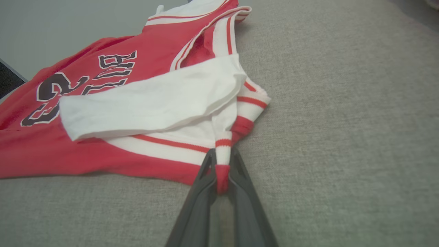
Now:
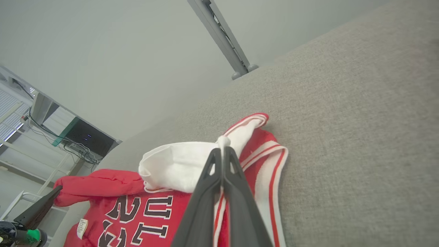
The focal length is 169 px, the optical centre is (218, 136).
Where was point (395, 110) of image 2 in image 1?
[347, 22]
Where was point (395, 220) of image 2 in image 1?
[348, 79]
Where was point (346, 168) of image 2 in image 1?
[307, 54]
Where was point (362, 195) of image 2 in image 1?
[320, 68]
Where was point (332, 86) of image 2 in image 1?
[297, 10]
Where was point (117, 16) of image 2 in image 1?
out of view
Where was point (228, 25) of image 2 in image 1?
out of view
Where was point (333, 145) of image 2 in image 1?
[296, 42]
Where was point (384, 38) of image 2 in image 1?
out of view
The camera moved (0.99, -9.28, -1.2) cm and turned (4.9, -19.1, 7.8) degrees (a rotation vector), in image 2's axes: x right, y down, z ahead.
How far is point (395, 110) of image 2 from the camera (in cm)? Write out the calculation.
Same point in image 1: (347, 22)
Lens distortion: too large to triangulate
Depth by eye ≈ 12.6 cm
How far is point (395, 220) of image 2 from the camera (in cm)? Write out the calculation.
Same point in image 1: (348, 79)
Lens distortion: too large to triangulate
Depth by eye ≈ 9.2 cm
